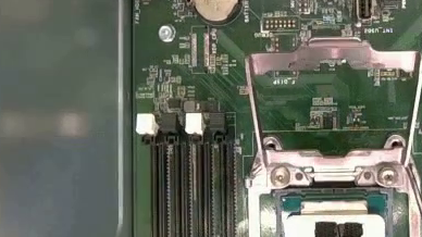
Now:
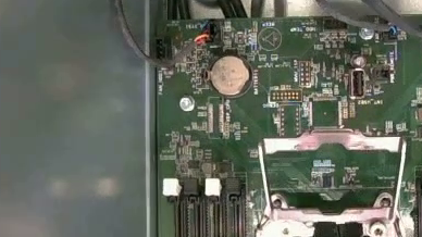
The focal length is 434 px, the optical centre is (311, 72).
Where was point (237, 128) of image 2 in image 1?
[225, 62]
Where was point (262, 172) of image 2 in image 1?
[253, 110]
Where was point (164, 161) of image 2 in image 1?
[141, 99]
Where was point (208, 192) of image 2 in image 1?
[189, 130]
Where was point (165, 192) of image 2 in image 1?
[139, 130]
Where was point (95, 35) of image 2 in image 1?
out of view
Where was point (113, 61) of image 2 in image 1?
out of view
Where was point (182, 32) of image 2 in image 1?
out of view
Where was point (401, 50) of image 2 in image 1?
out of view
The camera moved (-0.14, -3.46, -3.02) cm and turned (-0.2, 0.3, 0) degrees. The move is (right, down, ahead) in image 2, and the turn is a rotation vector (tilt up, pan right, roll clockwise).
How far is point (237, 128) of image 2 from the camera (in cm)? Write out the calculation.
Match in image 1: (225, 62)
Lens distortion: small
With the camera's turn undone = (225, 62) rotated by (0.2, -0.3, 0) degrees = (223, 60)
Disparity in y = 60 - 128 = -68 px
Pixels from centre = 60 - 72 = -12 px
Depth = (focal length × move down - pixels from centre × move ahead) / disparity = (434 × (-3.46) - (-12) × (-3.02)) / (-68) = (-1501.64 - 36.24) / (-68) = -1537.88 / (-68) = 22.6 cm
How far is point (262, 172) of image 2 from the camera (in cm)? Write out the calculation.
Match in image 1: (253, 110)
Lens distortion: small
With the camera's turn undone = (253, 110) rotated by (0.2, -0.3, 0) degrees = (251, 109)
Disparity in y = 109 - 172 = -63 px
Pixels from centre = 109 - 72 = 37 px
Depth = (focal length × move down - pixels from centre × move ahead) / disparity = (434 × (-3.46) - 37 × (-3.02)) / (-63) = (-1501.64 - (-111.74)) / (-63) = -1389.9 / (-63) = 22.1 cm
